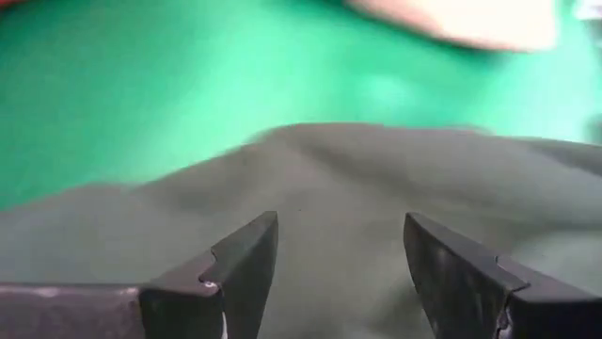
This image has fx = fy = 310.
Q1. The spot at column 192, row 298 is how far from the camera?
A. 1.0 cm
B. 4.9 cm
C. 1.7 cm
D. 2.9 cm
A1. B. 4.9 cm

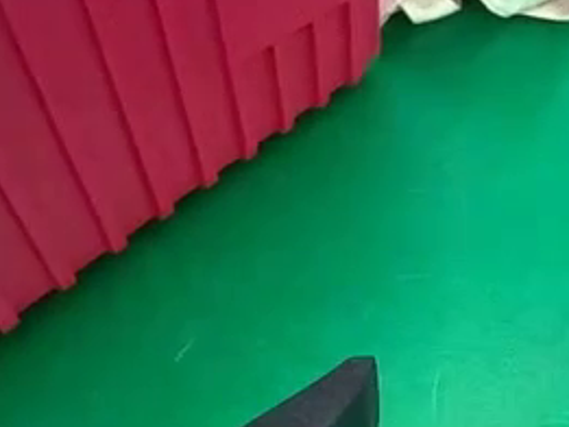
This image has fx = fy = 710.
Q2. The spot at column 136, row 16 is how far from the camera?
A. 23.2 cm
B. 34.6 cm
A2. B. 34.6 cm

